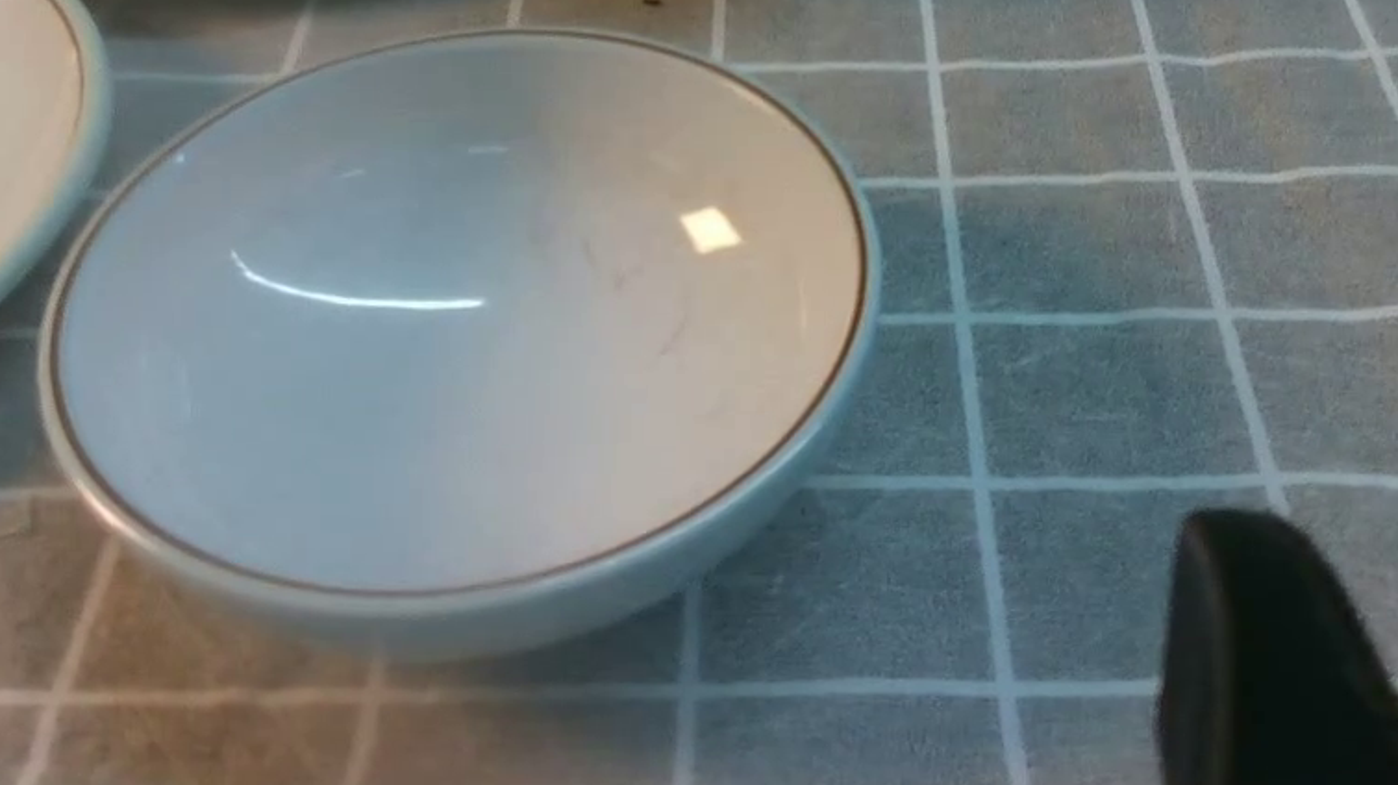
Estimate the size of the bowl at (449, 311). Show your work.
Physical size ~ 12.4 cm
Edge pixels: (46, 436), (879, 258)
Size in pixels = sqrt((879 - 46)**2 + (436 - 258)**2) = 852 px
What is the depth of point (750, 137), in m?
0.296
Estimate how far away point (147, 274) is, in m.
0.277
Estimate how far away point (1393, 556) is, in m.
0.265
